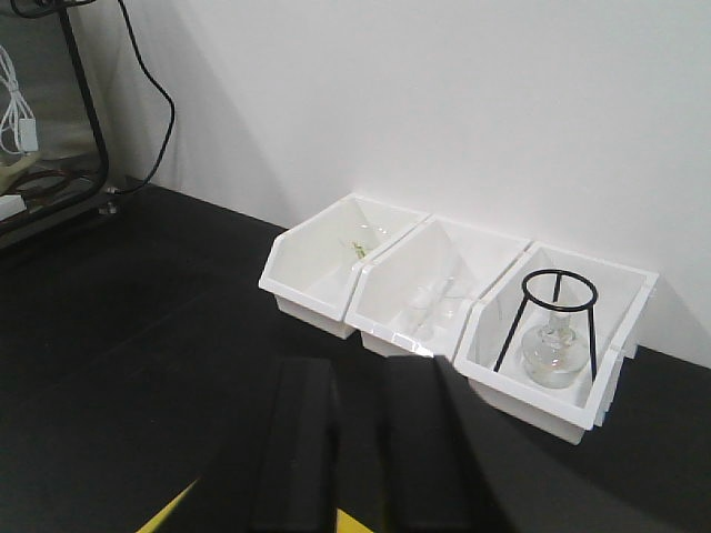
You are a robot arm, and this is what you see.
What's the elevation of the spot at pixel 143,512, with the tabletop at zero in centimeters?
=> 0.0 centimeters.
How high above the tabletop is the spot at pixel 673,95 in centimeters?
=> 32.5 centimeters.
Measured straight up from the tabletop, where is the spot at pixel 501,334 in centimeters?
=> 6.2 centimeters.
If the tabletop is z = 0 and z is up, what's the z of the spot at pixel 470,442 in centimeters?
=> 42.9 centimeters.
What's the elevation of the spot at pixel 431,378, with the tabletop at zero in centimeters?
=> 42.0 centimeters.
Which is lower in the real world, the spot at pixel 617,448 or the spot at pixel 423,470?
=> The spot at pixel 617,448.
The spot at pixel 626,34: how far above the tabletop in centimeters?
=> 38.4 centimeters.
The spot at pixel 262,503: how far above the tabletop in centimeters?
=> 43.1 centimeters.
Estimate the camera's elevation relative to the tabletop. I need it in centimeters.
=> 49.5 centimeters.
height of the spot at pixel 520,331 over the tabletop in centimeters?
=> 6.8 centimeters.
